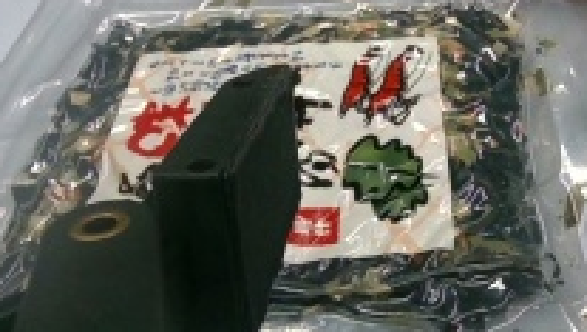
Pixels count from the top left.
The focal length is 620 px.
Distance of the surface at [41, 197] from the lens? 22.5 centimeters.
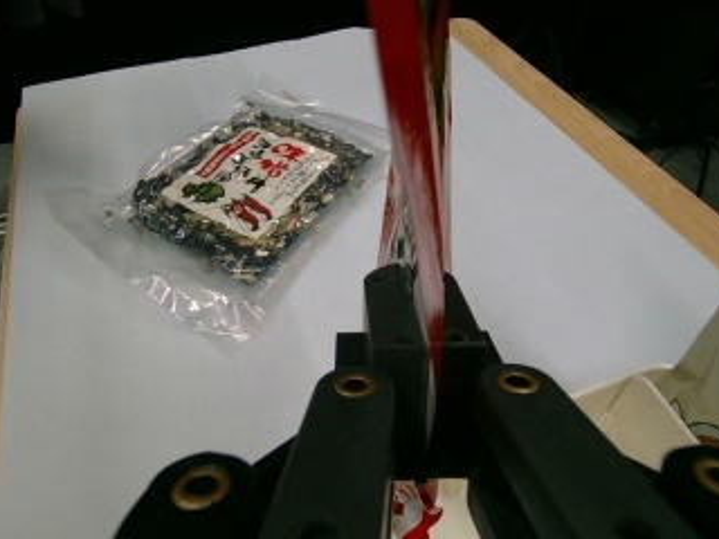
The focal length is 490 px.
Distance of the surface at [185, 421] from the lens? 29.5 centimeters.
